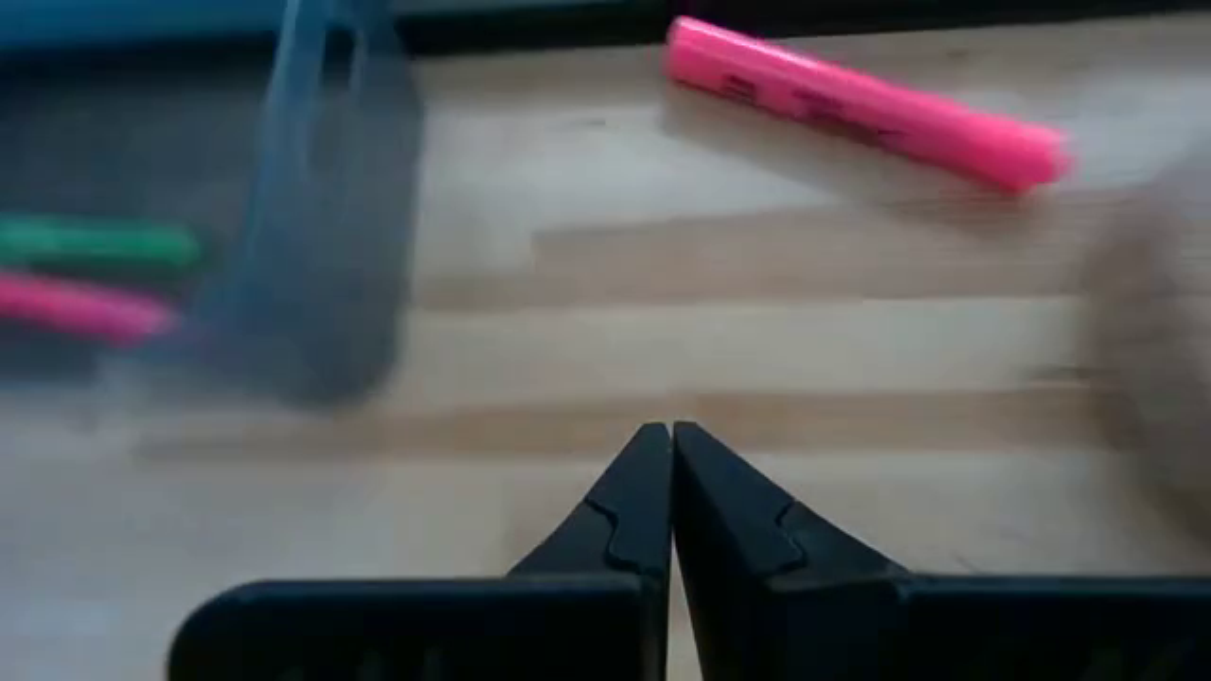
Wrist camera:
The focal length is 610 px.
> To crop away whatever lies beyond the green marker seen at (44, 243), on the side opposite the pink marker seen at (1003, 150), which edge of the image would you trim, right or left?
left
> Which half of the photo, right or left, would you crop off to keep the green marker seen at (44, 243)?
right
